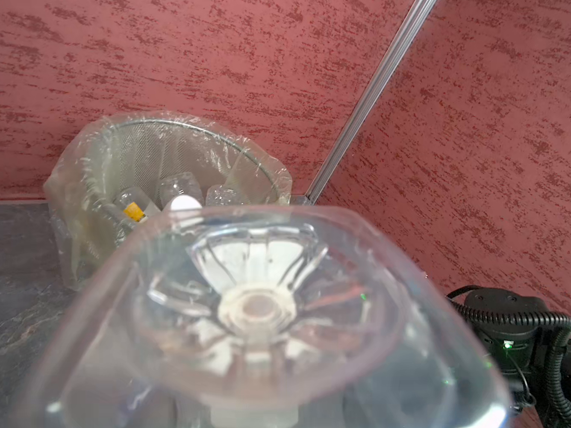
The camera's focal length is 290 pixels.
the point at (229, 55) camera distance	599 mm
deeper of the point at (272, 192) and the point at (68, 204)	The point at (272, 192)
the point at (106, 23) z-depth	453 mm
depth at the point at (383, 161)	910 mm
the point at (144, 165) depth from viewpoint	451 mm
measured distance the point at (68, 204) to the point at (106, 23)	330 mm
